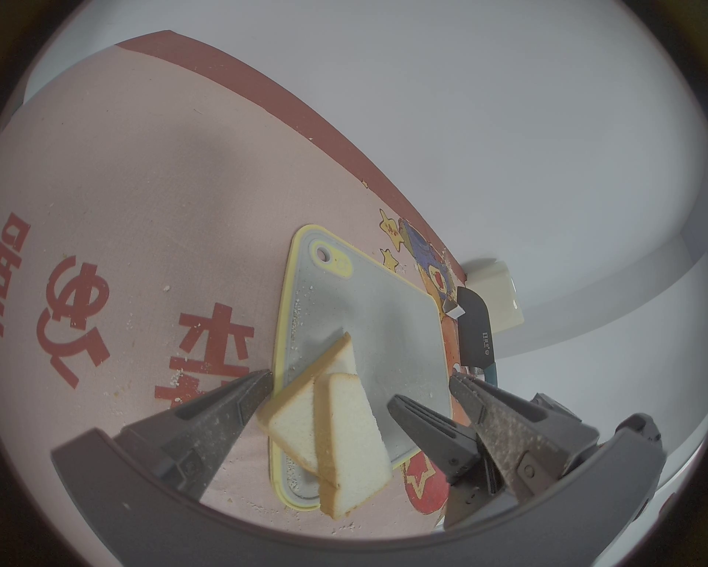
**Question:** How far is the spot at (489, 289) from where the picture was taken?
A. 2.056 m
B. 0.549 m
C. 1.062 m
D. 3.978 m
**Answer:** B.

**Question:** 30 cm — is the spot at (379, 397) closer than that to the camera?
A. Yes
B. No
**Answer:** A.

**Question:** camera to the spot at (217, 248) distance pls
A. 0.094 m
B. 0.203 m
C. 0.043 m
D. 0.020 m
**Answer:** A.

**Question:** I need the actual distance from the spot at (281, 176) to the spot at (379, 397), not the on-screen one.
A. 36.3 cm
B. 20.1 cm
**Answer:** B.

